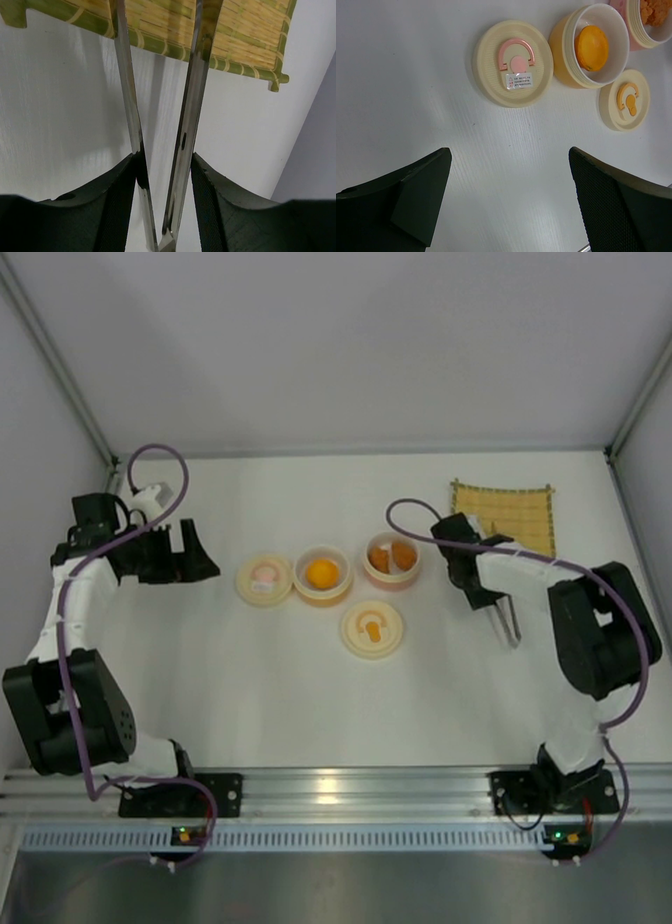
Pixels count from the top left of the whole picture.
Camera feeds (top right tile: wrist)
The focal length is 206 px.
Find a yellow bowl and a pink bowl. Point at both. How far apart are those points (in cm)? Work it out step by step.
Yellow bowl: pixel (562, 58), depth ≈ 28.0 cm
Pink bowl: pixel (633, 33), depth ≈ 32.2 cm
Gap in the image plane ≈ 13.7 cm
Depth gap = 32.2 − 28.0 = 4.2 cm
Distance = √(gap in the image plane² + depth gap²) = √(13.7² + 4.2²) = 14.3 cm
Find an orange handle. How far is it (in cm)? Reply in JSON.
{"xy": [621, 94], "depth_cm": 36.1}
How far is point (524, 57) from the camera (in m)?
0.28
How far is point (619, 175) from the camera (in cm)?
9.1
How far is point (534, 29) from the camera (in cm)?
27.9
